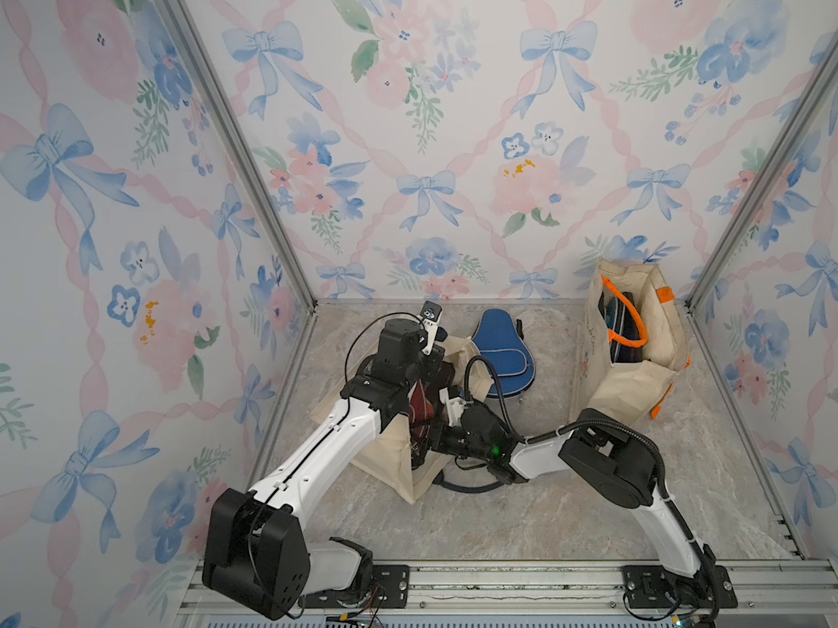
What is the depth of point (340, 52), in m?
0.775
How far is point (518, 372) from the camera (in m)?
1.019
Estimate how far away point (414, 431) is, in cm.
89.8
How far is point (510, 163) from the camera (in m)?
0.941
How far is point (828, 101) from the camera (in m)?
0.790
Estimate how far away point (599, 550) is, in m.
0.802
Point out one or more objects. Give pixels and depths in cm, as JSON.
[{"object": "aluminium front rail frame", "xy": [430, 591], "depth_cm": 76.5}, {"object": "dark items in orange bag", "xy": [619, 320], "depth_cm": 93.2}]
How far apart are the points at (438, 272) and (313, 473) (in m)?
0.808
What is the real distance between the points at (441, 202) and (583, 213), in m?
0.368
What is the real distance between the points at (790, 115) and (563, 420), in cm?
81.7
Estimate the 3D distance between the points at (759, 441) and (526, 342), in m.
0.624
